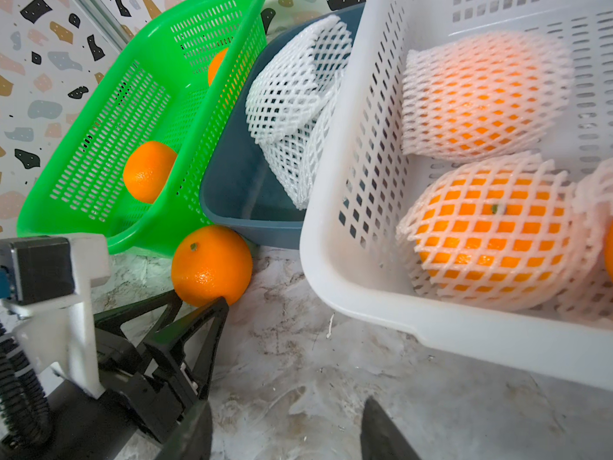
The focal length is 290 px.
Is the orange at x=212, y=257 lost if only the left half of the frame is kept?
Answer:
no
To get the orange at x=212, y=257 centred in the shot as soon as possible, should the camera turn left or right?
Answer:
left
